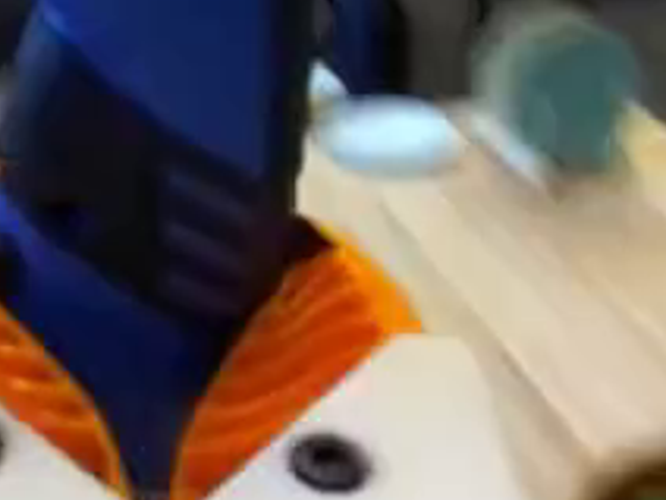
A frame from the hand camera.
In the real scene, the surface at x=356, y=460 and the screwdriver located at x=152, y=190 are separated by 4.4 centimeters, point to point.
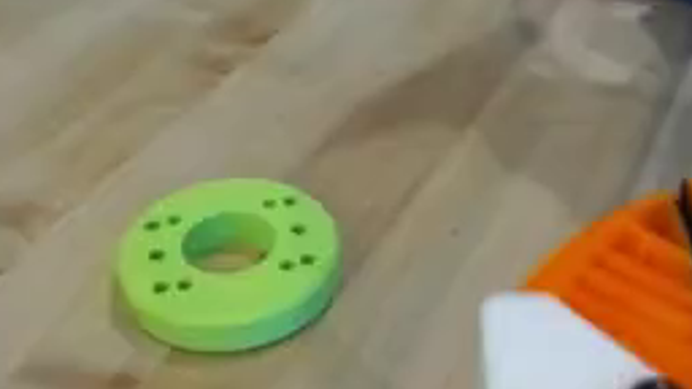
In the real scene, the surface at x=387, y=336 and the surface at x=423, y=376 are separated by 2.5 centimeters, point to point.
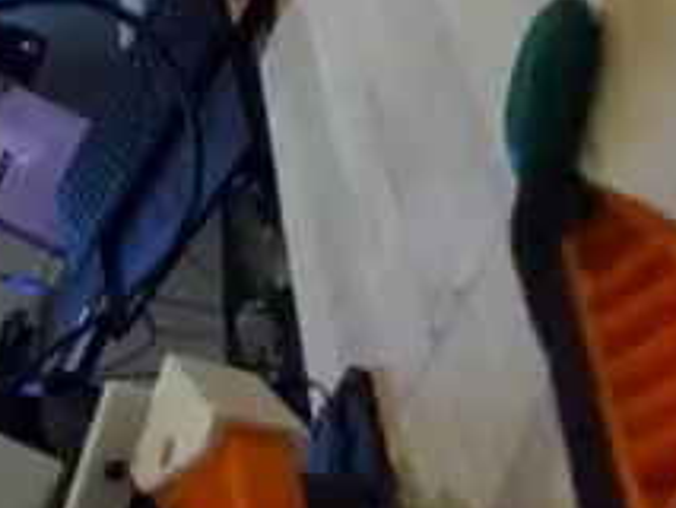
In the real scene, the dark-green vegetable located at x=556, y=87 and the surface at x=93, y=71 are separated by 292.9 centimeters, point to point.
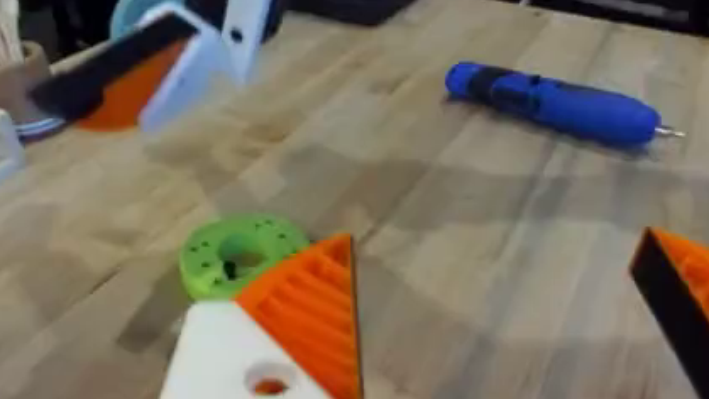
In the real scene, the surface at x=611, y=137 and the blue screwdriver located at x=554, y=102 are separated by 6.1 centimeters, point to point.
